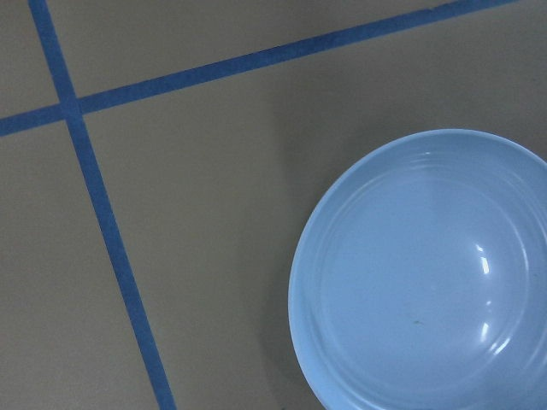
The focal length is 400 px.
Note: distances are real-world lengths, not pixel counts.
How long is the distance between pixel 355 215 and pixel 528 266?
12.2 cm

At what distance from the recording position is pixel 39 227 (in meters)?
0.24

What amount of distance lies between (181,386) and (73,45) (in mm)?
224

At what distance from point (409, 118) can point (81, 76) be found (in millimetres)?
211

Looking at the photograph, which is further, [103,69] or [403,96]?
[403,96]

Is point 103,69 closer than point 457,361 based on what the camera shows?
Yes

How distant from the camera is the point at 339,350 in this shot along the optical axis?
0.25 metres

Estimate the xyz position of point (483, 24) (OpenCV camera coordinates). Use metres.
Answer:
(0.143, -0.125, 0.271)

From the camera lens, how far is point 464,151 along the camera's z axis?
0.819 ft

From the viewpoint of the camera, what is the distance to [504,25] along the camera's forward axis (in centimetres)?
27.3

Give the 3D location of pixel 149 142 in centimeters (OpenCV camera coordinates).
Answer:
(-7.7, -4.1, 24.8)

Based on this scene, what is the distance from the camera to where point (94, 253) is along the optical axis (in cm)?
24.7

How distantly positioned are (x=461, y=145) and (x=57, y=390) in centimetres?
29.5

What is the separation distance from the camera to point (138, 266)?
0.823 feet

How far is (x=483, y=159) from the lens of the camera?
0.823ft

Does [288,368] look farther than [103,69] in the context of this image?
Yes

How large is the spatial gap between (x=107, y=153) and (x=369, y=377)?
0.715 feet

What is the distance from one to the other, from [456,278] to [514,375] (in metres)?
0.07

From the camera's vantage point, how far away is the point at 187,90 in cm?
24.9

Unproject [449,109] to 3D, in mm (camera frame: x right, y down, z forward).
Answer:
(119, -67, 271)

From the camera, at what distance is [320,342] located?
0.25 metres
